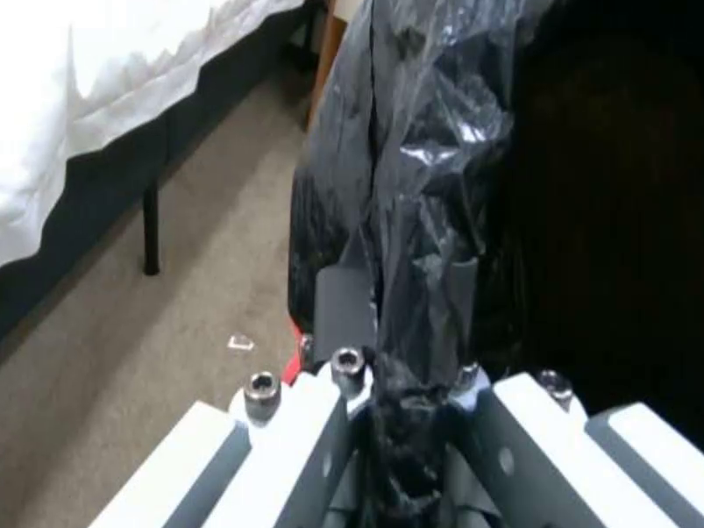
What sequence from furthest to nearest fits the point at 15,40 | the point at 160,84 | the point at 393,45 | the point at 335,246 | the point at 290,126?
1. the point at 290,126
2. the point at 160,84
3. the point at 15,40
4. the point at 335,246
5. the point at 393,45

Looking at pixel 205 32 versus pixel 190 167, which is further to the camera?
pixel 190 167

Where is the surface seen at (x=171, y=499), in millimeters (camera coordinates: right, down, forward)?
(-27, 26, 62)

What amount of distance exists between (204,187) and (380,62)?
0.939 meters

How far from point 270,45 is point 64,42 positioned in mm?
727

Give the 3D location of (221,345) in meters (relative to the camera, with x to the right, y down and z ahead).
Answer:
(-0.230, 0.106, 0.741)

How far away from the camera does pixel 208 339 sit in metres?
0.737

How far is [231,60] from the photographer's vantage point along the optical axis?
781mm

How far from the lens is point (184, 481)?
65 millimetres

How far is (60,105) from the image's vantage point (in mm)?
329

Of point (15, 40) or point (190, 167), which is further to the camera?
point (190, 167)

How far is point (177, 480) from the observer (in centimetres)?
6.5

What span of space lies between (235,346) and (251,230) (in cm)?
25.3

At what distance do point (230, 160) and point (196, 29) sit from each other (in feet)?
1.876

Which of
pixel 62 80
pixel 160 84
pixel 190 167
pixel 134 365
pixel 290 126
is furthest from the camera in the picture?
pixel 290 126

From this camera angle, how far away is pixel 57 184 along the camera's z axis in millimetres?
367

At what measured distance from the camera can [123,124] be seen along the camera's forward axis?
0.445 metres

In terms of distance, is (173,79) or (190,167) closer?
(173,79)

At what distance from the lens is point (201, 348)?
28.45 inches

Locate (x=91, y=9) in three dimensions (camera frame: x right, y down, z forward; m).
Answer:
(-0.219, -0.160, 0.344)

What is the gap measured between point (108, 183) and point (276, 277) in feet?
1.312

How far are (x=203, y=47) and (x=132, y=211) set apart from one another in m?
0.417

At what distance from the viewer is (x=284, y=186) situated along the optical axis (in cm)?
107.1
